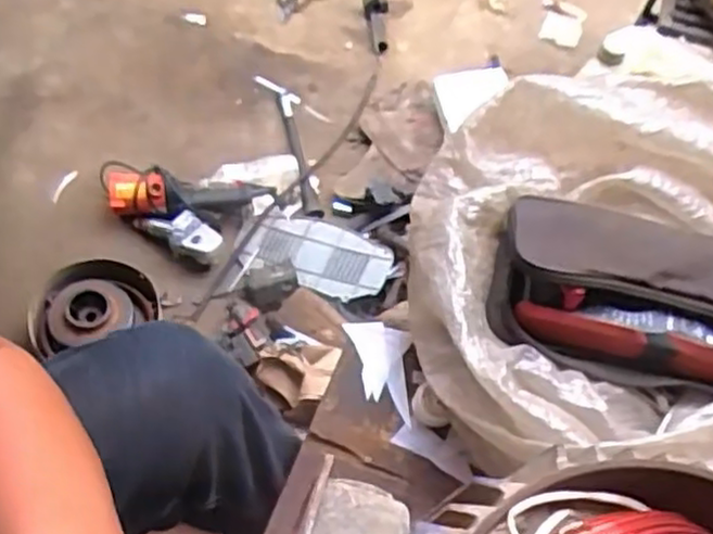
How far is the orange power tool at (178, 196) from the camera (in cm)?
167.2
